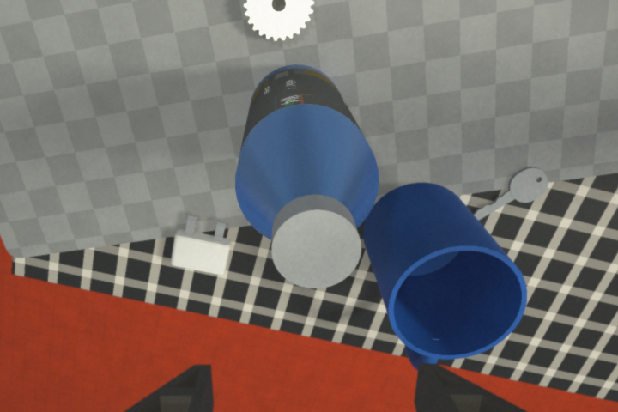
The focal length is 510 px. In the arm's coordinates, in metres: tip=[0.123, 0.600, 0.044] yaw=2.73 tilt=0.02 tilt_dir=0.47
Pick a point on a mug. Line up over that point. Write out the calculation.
Mug: at (445, 286)
Where the gripper would land: (303, 272)
Offset right in the image ≈ 0.114 m
Offset up in the image ≈ -0.115 m
Image right, in the arm's axes = (cos(yaw), sin(yaw)) = (cos(2.73), sin(2.73)) = (-0.916, 0.400)
Image up, in the arm's axes = (-sin(yaw), cos(yaw)) = (-0.400, -0.916)
Move = offset right × image right + offset up × image up = 0.114 × (-0.916, 0.400) + (-0.115) × (-0.400, -0.916) = (-0.058, 0.151) m
New position = tip + move = (0.123, 0.600) + (-0.058, 0.151) = (0.065, 0.751) m
Length of the move = √((-0.058)² + 0.151²) = 0.162 m
Lined up before moving (within 0.02 m)? 0.162 ≥ 0.02, so no
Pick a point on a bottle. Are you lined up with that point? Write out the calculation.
Bottle: at (305, 174)
Where the gripper would land: (303, 272)
Offset right in the image ≈ 0.002 m
Offset up in the image ≈ 0.025 m
Image right, in the arm's axes = (cos(yaw), sin(yaw)) = (cos(2.73), sin(2.73)) = (-0.916, 0.400)
Image up, in the arm's axes = (-sin(yaw), cos(yaw)) = (-0.400, -0.916)
Move = offset right × image right + offset up × image up = 0.002 × (-0.916, 0.400) + 0.025 × (-0.400, -0.916) = (-0.012, -0.022) m
New position = tip + move = (0.123, 0.600) + (-0.012, -0.022) = (0.111, 0.578) m
Length of the move = √((-0.012)² + (-0.022)²) = 0.025 m
Lined up (within 0.02 m)? 0.025 ≥ 0.02, so no
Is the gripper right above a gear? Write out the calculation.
Gear: at (278, 19)
Where the gripper would land: (303, 272)
Offset right in the image ≈ -0.007 m
Offset up in the image ≈ 0.069 m
Image right, in the arm's axes = (cos(yaw), sin(yaw)) = (cos(2.73), sin(2.73)) = (-0.916, 0.400)
Image up, in the arm's axes = (-sin(yaw), cos(yaw)) = (-0.400, -0.916)
Move = offset right × image right + offset up × image up = -0.007 × (-0.916, 0.400) + 0.069 × (-0.400, -0.916) = (-0.021, -0.066) m
New position = tip + move = (0.123, 0.600) + (-0.021, -0.066) = (0.102, 0.534) m
Length of the move = √((-0.021)² + (-0.066)²) = 0.069 m
Lined up (within 0.02 m)? 0.069 ≥ 0.02, so no
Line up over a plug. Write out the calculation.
Plug: at (201, 248)
Where the gripper would land: (303, 272)
Offset right in the image ≈ -0.066 m
Offset up in the image ≈ -0.091 m (as if seen from straight overhead; perspective puts the point's pixel above the landing spot)
Image right, in the arm's axes = (cos(yaw), sin(yaw)) = (cos(2.73), sin(2.73)) = (-0.916, 0.400)
Image up, in the arm's axes = (-sin(yaw), cos(yaw)) = (-0.400, -0.916)
Move = offset right × image right + offset up × image up = -0.066 × (-0.916, 0.400) + (-0.091) × (-0.400, -0.916) = (0.097, 0.057) m
New position = tip + move = (0.123, 0.600) + (0.097, 0.057) = (0.220, 0.657) m
Length of the move = √(0.097² + 0.057²) = 0.113 m
Lined up before moving (within 0.02 m)? 0.113 ≥ 0.02, so no
